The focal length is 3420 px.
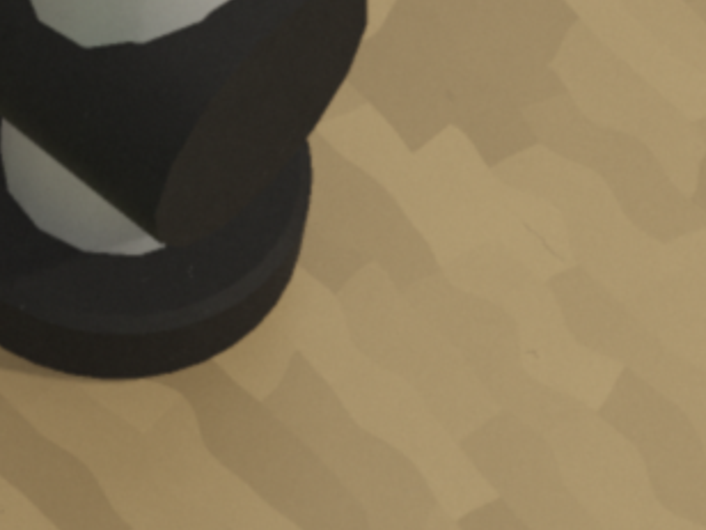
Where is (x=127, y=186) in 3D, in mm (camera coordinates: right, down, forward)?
(-62, -21, 936)

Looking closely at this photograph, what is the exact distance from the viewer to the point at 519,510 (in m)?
1.02

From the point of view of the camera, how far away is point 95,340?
100.7 centimetres

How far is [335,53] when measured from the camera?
97.3 centimetres

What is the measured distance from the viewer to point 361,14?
3.179ft

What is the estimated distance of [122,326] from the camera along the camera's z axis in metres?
1.00

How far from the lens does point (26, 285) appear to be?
1004 mm

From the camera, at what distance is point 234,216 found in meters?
1.02

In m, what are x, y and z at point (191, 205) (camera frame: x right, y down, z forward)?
(-0.045, -0.017, 0.955)

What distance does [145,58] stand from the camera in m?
0.92

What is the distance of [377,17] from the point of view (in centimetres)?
111.3
